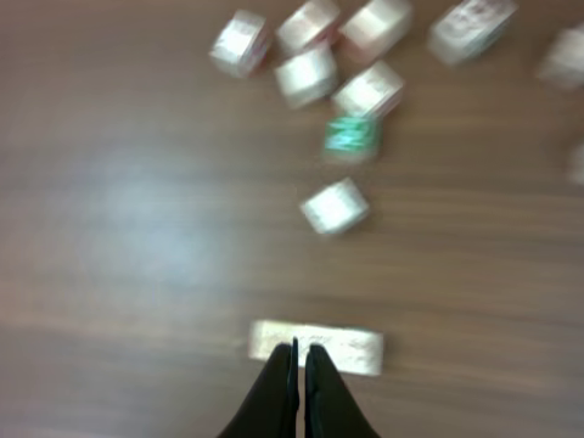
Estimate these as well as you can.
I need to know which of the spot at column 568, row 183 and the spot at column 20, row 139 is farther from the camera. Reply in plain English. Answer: The spot at column 20, row 139, it's more distant.
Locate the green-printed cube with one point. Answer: column 349, row 138
